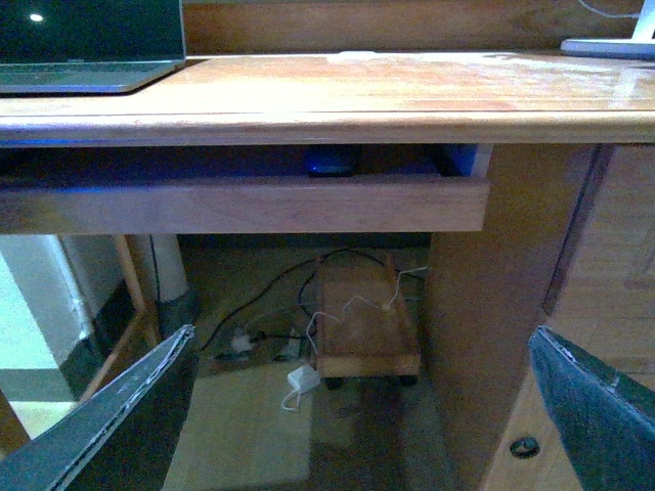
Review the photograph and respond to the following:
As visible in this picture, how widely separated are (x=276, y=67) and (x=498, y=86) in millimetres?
312

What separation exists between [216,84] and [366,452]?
32.31 inches

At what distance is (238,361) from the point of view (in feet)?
3.779

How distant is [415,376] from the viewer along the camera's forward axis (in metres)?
1.065

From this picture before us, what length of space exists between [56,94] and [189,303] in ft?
2.961

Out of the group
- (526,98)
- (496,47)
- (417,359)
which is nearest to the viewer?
(526,98)

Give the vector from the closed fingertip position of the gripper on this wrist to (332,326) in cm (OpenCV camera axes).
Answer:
(0.4, 18.8, 102.3)

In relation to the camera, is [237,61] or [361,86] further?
[237,61]

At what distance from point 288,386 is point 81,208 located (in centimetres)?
82.0

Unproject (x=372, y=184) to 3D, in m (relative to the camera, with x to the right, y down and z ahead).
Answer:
(0.039, -0.059, 0.363)

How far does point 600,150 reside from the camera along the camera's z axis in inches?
14.24

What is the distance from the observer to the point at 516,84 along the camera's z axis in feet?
1.470

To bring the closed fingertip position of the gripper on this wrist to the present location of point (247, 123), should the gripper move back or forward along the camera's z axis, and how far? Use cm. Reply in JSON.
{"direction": "forward", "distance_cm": 23.4}

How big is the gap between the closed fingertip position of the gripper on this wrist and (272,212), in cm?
28.5

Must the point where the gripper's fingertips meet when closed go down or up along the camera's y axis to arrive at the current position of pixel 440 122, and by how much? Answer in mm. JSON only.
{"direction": "up", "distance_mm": 127}

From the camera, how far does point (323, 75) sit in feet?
1.690

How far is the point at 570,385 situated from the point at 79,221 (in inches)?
16.18

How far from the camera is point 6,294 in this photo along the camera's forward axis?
839mm

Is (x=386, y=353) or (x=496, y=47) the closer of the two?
(x=496, y=47)

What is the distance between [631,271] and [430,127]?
28.0 centimetres

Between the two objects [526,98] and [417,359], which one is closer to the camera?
[526,98]

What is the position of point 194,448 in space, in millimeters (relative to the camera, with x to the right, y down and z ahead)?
(-307, 459, 935)

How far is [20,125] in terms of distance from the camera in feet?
1.084

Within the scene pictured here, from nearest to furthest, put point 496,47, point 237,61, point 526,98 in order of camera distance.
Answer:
point 526,98 < point 237,61 < point 496,47

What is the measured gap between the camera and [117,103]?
381 mm

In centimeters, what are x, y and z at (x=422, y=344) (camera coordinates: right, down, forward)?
(27.1, 27.0, 117.0)

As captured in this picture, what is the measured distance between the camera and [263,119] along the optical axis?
1.104 ft
